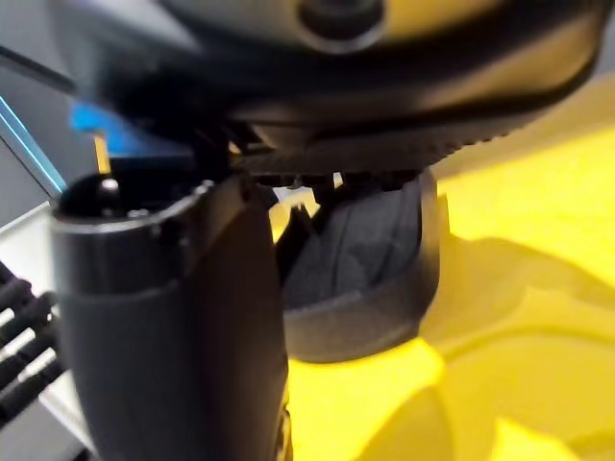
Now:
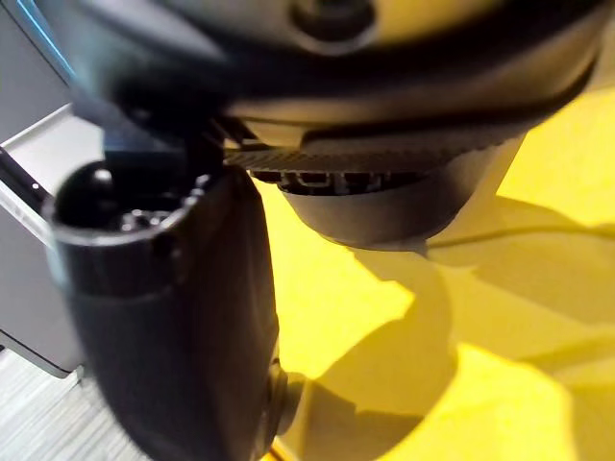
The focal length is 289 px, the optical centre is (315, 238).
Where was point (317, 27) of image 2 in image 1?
on the gripper
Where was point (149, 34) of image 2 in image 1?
on the gripper
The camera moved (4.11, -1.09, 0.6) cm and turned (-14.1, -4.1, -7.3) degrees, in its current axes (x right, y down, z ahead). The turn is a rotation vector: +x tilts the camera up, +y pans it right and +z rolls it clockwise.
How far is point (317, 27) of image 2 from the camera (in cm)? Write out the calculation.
In image 1: it moves with the camera, so can't triangulate
Depth ≈ 4.2 cm
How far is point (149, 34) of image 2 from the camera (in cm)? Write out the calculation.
In image 1: it moves with the camera, so can't triangulate
Depth ≈ 4.2 cm
